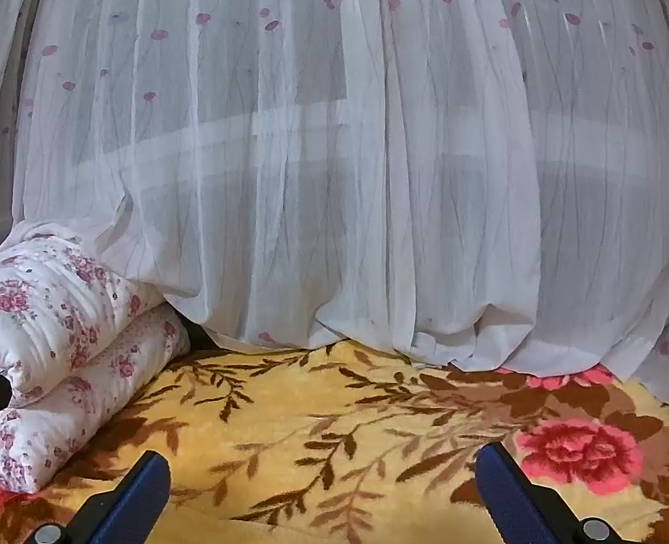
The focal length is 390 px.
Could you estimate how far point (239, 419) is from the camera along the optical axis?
55.3cm

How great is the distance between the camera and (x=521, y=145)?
581 mm

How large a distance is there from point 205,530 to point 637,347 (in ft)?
2.51

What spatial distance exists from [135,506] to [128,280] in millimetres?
636

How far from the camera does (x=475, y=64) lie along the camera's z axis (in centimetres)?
59.5

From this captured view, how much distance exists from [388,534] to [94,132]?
91.4cm

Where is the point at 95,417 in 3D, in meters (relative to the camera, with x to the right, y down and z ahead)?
(-0.379, 0.213, 0.494)

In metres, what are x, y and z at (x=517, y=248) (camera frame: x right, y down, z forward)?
(0.311, -0.051, 0.612)

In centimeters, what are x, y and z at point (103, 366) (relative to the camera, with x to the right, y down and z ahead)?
(-38.9, 14.4, 55.4)

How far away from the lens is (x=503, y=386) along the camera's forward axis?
2.008 ft

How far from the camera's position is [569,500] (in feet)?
1.10

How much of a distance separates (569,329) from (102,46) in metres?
1.15

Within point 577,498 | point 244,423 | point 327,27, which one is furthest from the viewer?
point 327,27

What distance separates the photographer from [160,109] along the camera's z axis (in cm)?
65.3

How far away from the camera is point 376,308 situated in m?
0.69

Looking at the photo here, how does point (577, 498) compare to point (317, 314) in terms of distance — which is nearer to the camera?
point (577, 498)

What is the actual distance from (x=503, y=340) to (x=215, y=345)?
61.9 cm

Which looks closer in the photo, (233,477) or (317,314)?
(233,477)

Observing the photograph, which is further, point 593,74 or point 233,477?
point 593,74

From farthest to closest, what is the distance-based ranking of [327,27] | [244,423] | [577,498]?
[327,27]
[244,423]
[577,498]

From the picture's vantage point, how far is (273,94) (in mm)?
668

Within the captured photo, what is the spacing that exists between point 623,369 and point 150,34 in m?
1.13

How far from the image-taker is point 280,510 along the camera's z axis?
370 mm
